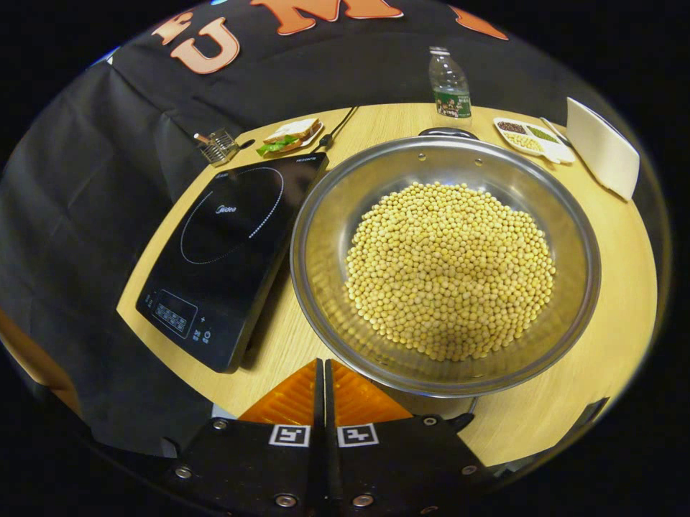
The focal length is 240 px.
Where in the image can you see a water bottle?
(449, 82)

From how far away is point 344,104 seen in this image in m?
0.62

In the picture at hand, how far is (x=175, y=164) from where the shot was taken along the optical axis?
0.75m

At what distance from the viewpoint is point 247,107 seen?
0.60 meters

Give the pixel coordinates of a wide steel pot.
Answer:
(320, 236)

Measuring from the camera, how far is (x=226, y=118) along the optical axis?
0.62m

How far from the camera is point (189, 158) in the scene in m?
0.74

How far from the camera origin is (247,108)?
60.3 cm

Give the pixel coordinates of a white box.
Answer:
(604,147)

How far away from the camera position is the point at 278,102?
59.8cm

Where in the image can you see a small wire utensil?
[218, 146]

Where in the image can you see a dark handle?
(448, 132)

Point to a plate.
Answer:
[313,136]
